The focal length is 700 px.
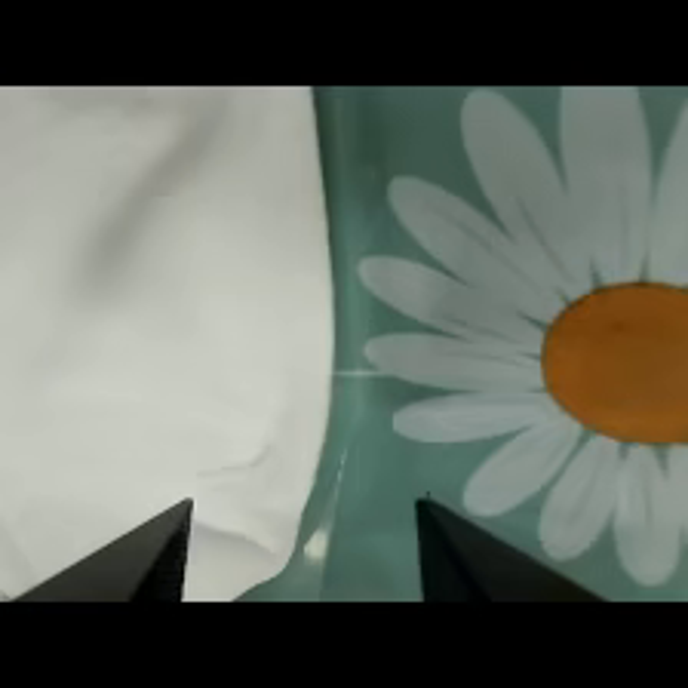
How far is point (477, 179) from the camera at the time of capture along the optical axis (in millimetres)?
142

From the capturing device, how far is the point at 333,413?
0.198 m

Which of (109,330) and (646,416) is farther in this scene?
(109,330)

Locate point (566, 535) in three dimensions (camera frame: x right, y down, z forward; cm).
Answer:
(7.0, 4.0, 18.5)

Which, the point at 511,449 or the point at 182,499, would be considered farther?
the point at 182,499

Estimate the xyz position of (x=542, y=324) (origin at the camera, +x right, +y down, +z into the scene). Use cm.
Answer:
(5.3, -1.3, 15.3)

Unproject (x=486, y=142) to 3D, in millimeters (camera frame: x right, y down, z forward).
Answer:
(37, -47, 137)

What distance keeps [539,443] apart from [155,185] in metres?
0.117

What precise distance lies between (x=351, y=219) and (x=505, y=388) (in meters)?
0.054

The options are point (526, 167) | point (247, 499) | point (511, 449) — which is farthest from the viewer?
point (247, 499)

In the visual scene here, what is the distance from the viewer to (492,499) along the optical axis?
0.623 feet

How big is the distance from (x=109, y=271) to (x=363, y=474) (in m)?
0.095

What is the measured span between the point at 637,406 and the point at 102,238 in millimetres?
146

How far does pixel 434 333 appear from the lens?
0.167m

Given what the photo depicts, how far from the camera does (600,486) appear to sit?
0.562 ft

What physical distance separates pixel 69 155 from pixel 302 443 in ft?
0.338

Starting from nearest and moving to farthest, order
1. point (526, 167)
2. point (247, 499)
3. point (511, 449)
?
point (526, 167)
point (511, 449)
point (247, 499)

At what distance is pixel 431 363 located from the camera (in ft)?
0.567

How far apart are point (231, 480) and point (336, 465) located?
0.041 metres

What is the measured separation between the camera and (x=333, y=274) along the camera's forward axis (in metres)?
0.171

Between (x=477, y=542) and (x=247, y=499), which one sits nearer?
(x=477, y=542)

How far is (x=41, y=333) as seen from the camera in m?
0.236

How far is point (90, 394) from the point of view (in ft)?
0.797
